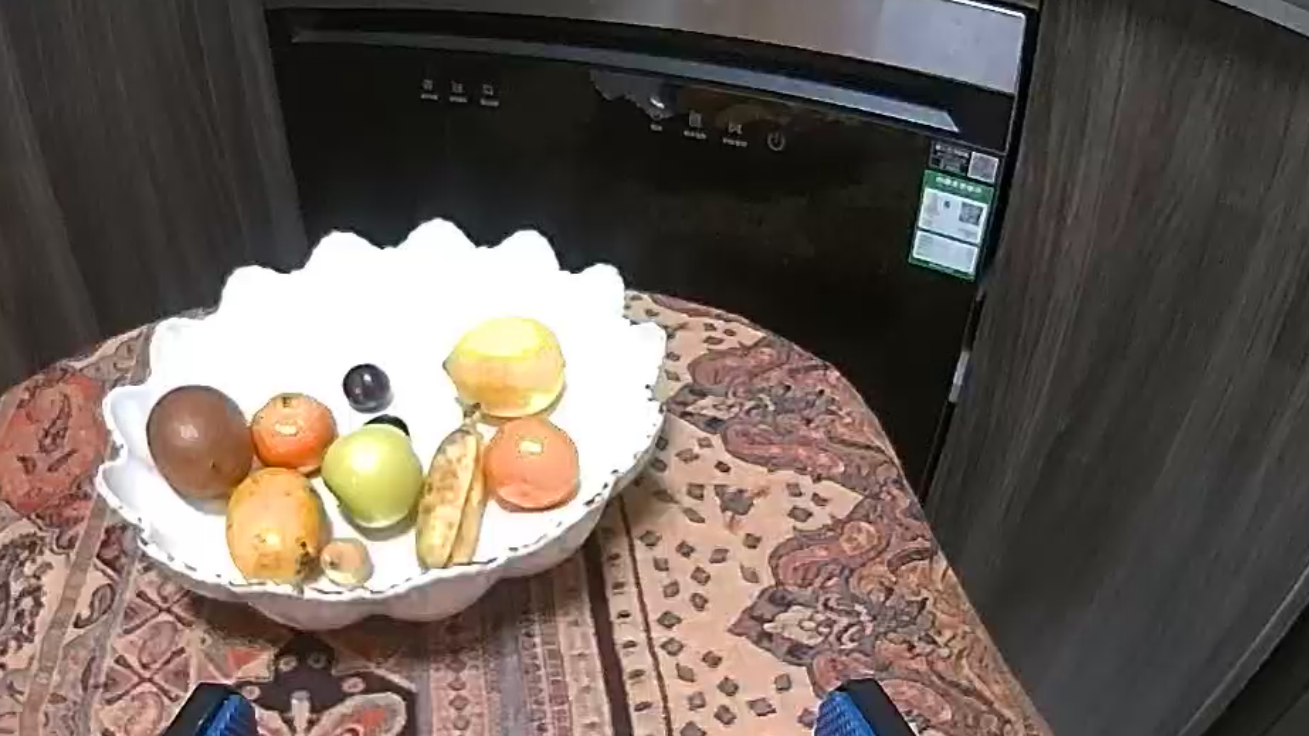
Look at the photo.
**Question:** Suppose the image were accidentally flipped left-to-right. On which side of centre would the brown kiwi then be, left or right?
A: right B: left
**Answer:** A: right

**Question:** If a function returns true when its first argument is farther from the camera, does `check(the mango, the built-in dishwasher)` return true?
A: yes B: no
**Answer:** B: no

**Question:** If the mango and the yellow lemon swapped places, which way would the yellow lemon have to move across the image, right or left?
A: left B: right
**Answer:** A: left

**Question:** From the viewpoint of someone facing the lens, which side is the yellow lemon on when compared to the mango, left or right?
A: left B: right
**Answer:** A: left

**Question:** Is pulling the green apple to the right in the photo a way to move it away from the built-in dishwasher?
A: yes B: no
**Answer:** B: no

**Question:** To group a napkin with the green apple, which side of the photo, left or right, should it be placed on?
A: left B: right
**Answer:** A: left

